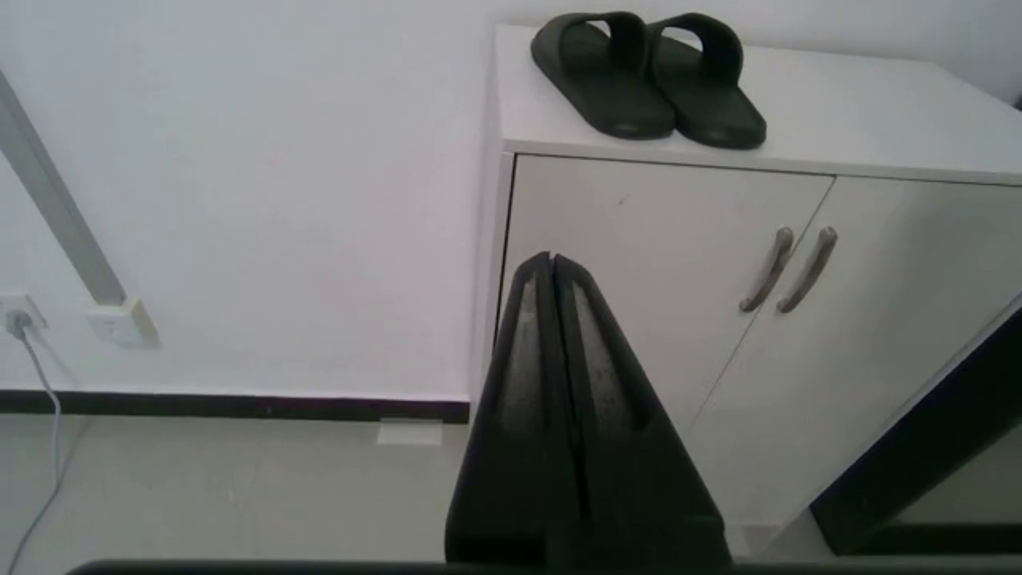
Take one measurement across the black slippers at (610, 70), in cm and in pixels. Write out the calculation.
Real size ≈ 14.8 cm
Endpoints: (535, 63), (739, 83)
Apparent size = √((739 − 535)² + (83 − 63)²) = 205 px
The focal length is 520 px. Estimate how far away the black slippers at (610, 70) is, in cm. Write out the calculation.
Depth = focal length × real size / apparent size = 520 × 14.8 / 205 = 37.5 cm
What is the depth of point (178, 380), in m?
0.79
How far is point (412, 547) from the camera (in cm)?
75.4
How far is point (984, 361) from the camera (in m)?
0.56
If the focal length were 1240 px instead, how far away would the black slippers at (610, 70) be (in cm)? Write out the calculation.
Depth = focal length × real size / apparent size = 1240 × 14.8 / 205 = 89.5 cm
